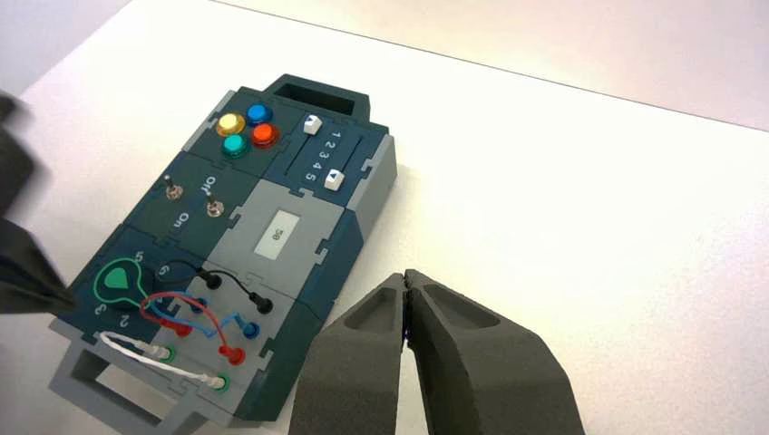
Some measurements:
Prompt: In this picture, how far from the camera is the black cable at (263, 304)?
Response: Approximately 32.7 centimeters.

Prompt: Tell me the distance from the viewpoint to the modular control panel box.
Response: It's about 34.7 centimeters away.

